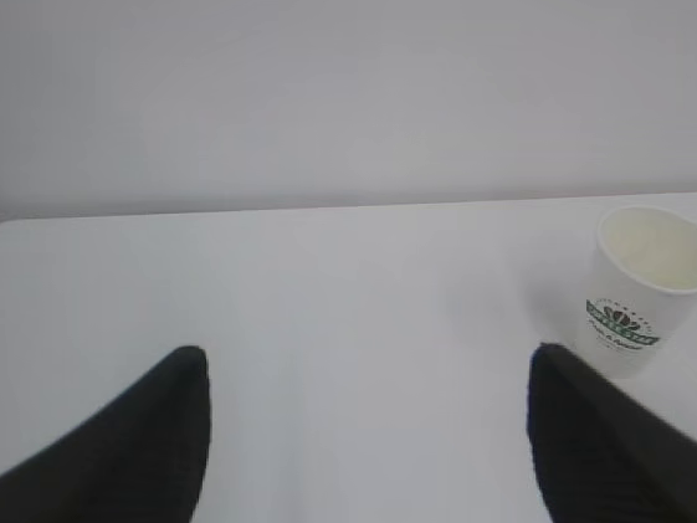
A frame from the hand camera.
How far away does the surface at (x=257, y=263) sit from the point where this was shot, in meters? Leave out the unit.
0.563
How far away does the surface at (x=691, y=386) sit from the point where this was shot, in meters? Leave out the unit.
0.480
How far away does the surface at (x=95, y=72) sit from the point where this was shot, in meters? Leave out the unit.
0.507
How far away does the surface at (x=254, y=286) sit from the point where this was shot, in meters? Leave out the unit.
0.543
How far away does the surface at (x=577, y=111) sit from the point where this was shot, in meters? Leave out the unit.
0.585
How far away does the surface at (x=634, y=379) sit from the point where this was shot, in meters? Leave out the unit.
0.485
